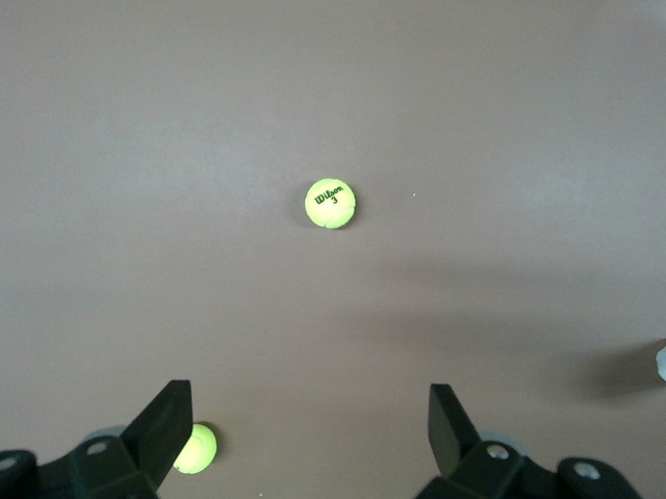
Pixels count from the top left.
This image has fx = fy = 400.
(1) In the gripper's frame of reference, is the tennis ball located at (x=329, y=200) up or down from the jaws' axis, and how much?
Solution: The up/down move of the end effector in its own frame that lines it up with the tennis ball located at (x=329, y=200) is 10.1 centimetres up.
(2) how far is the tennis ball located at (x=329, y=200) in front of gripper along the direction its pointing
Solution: The tennis ball located at (x=329, y=200) is 38.0 centimetres ahead.
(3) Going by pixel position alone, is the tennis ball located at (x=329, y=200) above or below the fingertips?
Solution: In the photo, the tennis ball located at (x=329, y=200) is above the fingertips.
